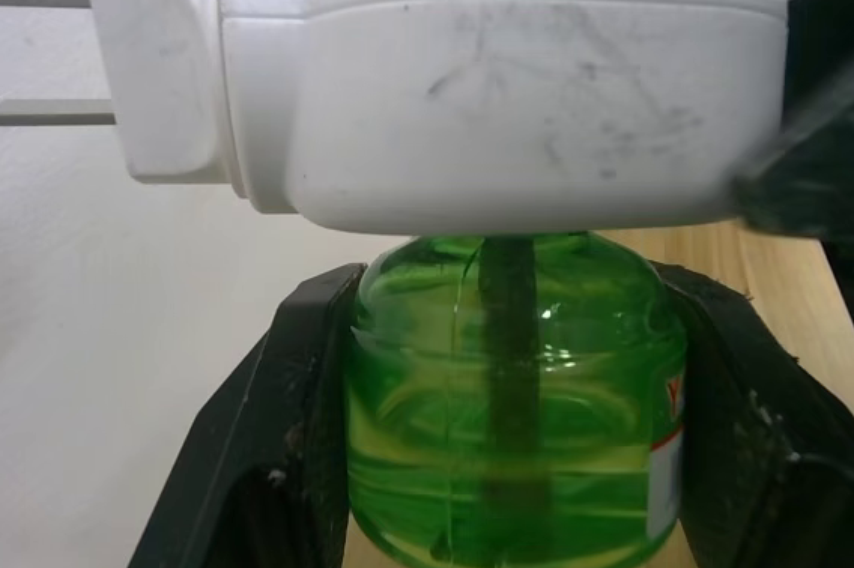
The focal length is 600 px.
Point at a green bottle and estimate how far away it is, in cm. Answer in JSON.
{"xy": [516, 364], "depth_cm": 6.4}
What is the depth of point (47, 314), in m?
0.184
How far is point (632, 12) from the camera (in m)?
0.052
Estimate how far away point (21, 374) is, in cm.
17.8
